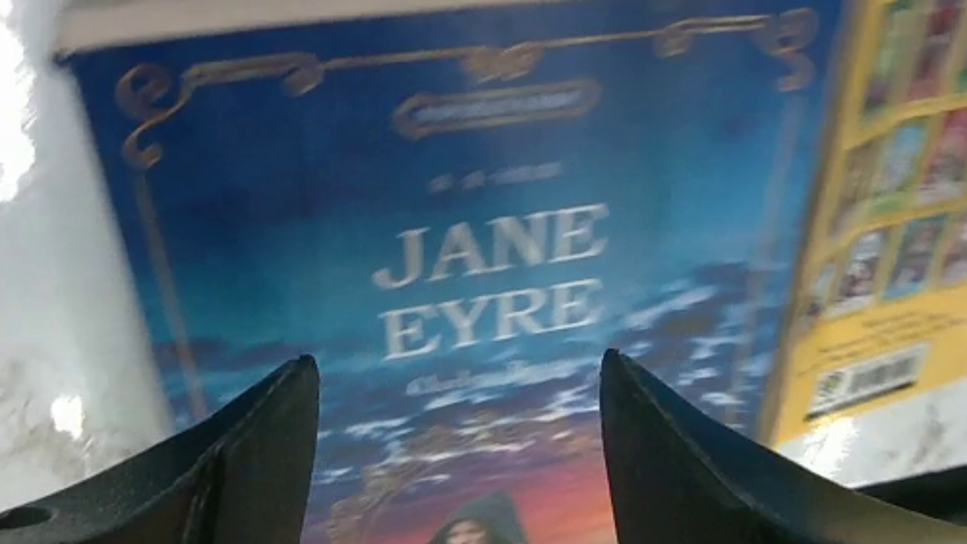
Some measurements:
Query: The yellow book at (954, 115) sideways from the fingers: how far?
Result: 0.144 m to the right
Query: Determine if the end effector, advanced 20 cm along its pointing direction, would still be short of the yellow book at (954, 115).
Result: No
